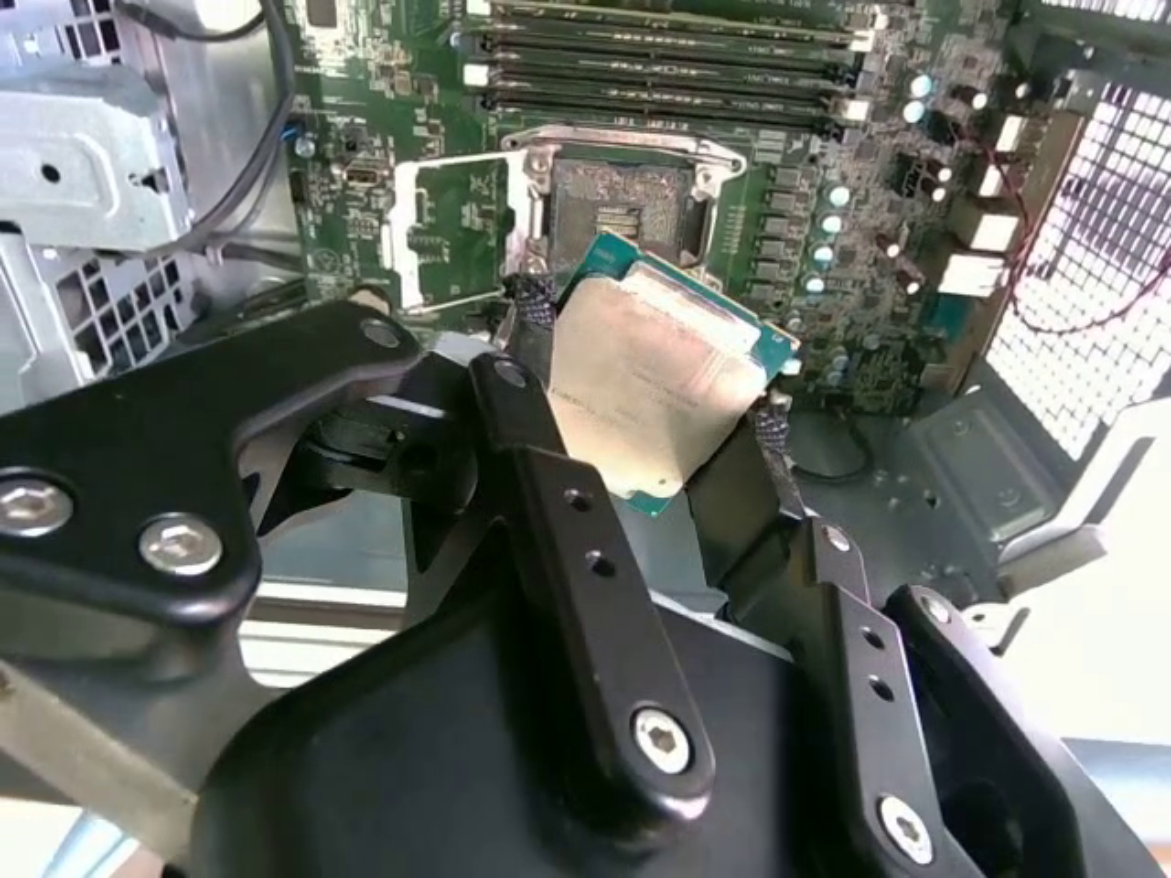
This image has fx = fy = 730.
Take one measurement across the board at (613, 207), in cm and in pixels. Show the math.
Real span ~ 28.5 cm
Endpoints: (297, 207), (950, 207)
Span in the image = 950 - 297 = 653 px
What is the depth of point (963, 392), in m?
0.32
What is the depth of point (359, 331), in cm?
10.1
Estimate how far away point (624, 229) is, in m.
0.32
